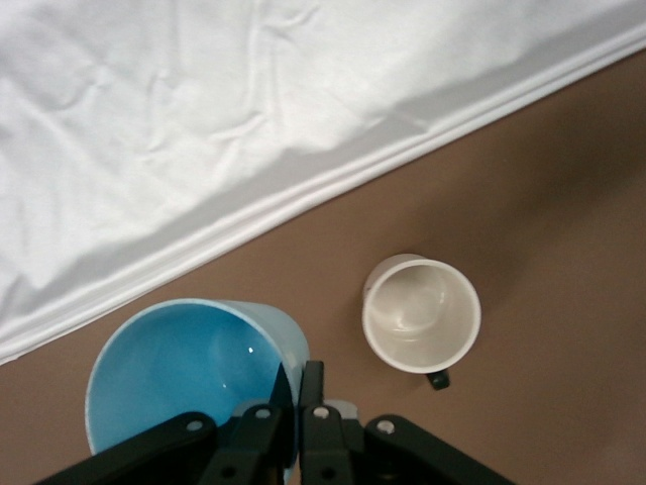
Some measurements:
(1) Estimate the camera's range to the point at [362, 407].
Solution: about 41.1 centimetres
(2) What's the z-distance of the blue cup at [187, 378] from the camera?
Solution: about 17.8 centimetres
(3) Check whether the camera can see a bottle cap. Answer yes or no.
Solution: no
(4) For this image, determine the depth of the white mug.
Solution: about 39.5 centimetres
(5) the depth at the point at [380, 268]?
Solution: about 37.2 centimetres
